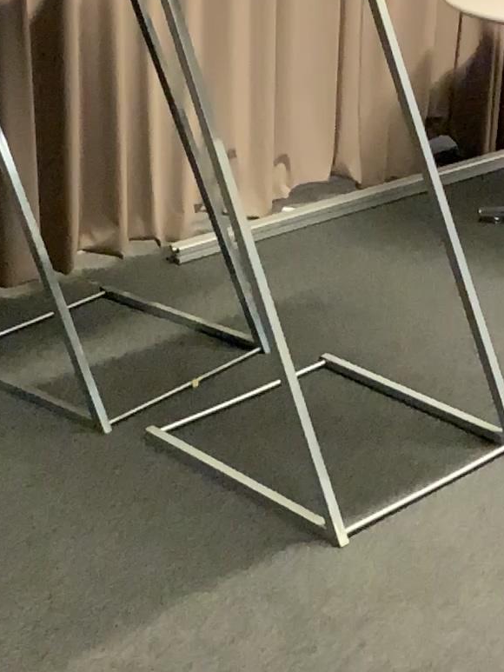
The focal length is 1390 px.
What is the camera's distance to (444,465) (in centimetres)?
298

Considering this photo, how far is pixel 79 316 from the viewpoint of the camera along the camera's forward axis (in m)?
3.71

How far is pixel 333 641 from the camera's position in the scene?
2.43m

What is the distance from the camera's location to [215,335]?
3578 mm

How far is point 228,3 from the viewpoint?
415cm

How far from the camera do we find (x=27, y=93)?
3657 mm

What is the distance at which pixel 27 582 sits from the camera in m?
2.58

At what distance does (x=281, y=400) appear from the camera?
3.20m

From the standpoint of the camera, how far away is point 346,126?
455cm
